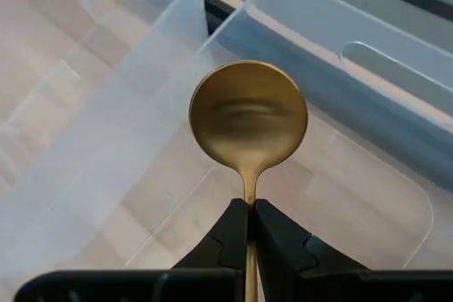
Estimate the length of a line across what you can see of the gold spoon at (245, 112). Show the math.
Physical size ≈ 4.2 cm
Endpoints: (214, 70), (282, 161)
Apparent size = √((282 - 214)² + (161 - 70)²) = 114 px
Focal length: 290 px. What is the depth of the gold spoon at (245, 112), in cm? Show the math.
Distance from the camera = focal length · physical size / apparent size = 290 · 4.2 / 114 = 10.7 cm
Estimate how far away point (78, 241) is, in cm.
18.8
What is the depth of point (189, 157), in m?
0.19
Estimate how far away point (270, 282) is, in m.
0.08
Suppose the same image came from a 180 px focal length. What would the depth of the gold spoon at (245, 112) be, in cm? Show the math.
Distance from the camera = focal length · physical size / apparent size = 180 · 4.2 / 114 = 6.6 cm
